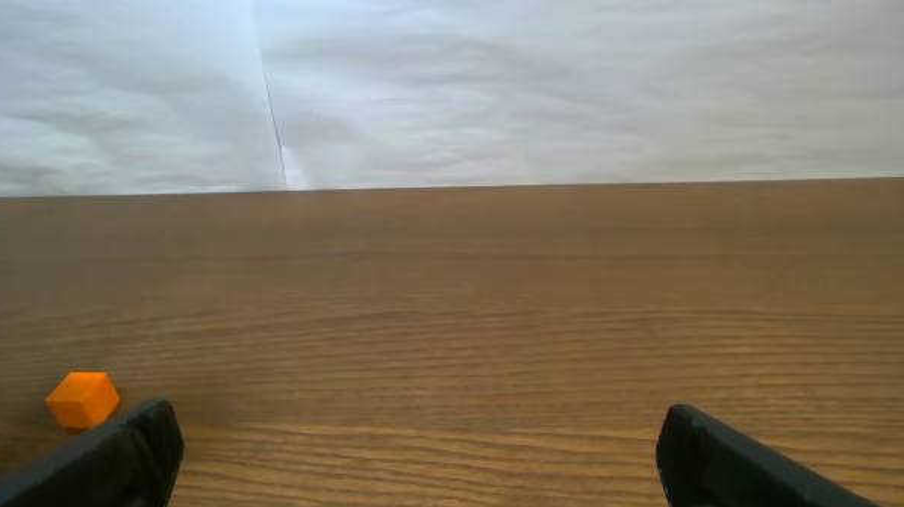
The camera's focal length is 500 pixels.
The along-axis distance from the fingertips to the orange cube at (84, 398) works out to 17cm.
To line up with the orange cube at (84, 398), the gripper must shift left.
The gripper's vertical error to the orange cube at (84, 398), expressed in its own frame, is 15cm down.
